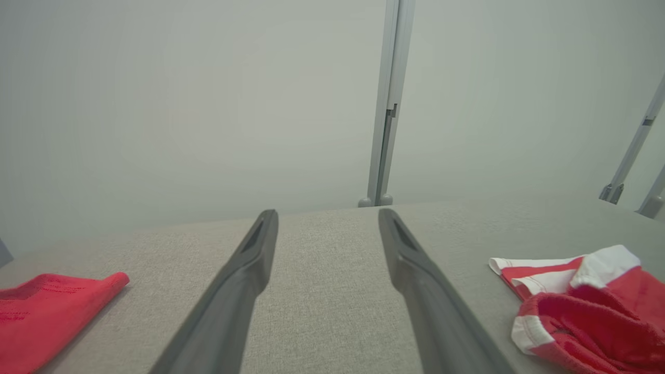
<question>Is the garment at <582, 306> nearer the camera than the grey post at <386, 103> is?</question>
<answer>yep</answer>
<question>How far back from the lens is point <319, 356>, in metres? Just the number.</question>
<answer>0.196</answer>
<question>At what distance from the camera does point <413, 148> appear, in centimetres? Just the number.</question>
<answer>73.3</answer>
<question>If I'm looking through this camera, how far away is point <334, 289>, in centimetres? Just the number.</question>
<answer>25.8</answer>
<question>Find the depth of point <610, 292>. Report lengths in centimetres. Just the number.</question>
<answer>19.4</answer>
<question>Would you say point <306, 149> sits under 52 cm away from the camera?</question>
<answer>nope</answer>
